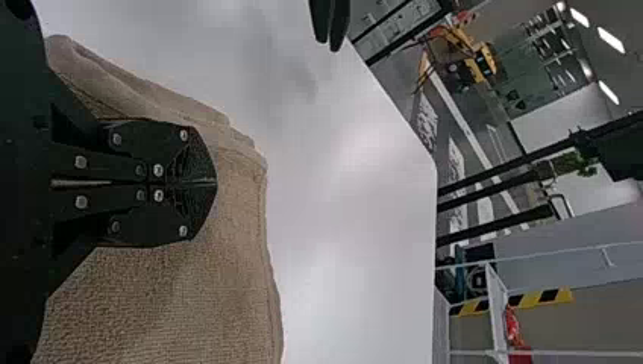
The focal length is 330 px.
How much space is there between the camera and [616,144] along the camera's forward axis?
4.920 feet

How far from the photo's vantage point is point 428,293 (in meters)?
0.497

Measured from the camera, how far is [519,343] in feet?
5.498

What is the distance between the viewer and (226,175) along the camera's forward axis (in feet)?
0.867

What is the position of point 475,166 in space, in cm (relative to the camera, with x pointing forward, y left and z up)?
(485.0, -220.1, 21.4)

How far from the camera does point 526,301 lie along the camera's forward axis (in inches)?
78.60

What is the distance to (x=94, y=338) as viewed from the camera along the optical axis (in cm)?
17.2

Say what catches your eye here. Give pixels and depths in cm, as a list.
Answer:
- towel (228, 279): 23.8 cm

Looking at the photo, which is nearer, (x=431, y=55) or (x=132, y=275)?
(x=132, y=275)

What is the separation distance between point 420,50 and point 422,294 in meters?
4.999

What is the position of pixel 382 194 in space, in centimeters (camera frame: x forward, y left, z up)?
(50.7, -8.7, -2.2)

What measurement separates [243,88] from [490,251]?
257.8 centimetres

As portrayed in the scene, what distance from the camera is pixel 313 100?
45.6 cm

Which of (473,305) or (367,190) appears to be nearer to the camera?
(367,190)

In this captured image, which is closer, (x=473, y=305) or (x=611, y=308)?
(x=611, y=308)

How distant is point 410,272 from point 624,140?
1.617 m

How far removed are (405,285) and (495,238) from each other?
94.84 inches

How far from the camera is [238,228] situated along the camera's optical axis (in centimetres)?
26.0
